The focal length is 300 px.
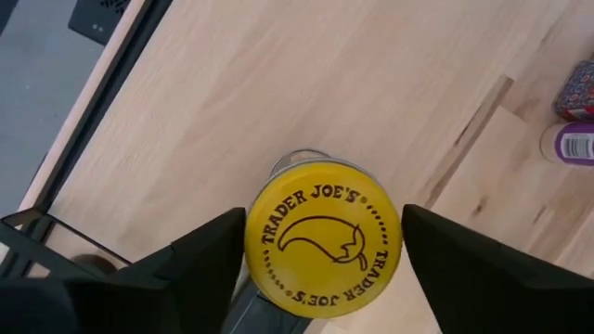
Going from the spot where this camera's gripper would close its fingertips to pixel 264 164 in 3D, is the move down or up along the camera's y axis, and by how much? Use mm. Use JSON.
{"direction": "up", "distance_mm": 22}

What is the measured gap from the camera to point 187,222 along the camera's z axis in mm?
197

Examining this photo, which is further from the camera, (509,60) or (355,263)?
(509,60)

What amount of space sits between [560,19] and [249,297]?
0.432 meters

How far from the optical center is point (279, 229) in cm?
8.8

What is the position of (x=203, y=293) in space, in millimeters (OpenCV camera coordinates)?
(-23, 30, 73)

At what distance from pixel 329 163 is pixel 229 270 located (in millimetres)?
43

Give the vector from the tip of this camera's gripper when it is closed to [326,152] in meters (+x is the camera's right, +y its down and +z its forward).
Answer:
(0.007, -0.030, 0.084)

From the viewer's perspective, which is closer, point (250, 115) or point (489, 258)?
point (489, 258)

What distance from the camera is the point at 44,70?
111.6 centimetres

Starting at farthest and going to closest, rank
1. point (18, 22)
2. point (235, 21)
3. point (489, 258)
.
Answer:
point (18, 22) → point (235, 21) → point (489, 258)

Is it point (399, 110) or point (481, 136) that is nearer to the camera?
point (399, 110)

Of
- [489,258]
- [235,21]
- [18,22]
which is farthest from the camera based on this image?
[18,22]

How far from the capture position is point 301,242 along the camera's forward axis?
0.289ft

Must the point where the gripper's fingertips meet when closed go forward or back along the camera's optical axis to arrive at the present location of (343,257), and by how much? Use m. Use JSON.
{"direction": "back", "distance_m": 0.021}

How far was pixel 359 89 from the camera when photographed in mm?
190

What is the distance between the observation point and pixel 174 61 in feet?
0.604

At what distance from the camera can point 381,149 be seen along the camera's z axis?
0.195m

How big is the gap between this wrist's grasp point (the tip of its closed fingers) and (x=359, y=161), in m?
0.094

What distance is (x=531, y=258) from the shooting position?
0.065m

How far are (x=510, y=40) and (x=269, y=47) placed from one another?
302 millimetres

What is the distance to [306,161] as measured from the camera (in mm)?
94

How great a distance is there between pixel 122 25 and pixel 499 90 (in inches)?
16.43

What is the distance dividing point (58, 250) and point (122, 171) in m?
0.068

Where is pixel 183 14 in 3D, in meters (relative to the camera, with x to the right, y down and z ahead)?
(-0.070, -0.094, 0.181)

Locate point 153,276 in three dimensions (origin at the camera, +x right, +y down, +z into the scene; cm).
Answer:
(-2.9, 2.1, 6.0)

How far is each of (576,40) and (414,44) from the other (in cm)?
29.0
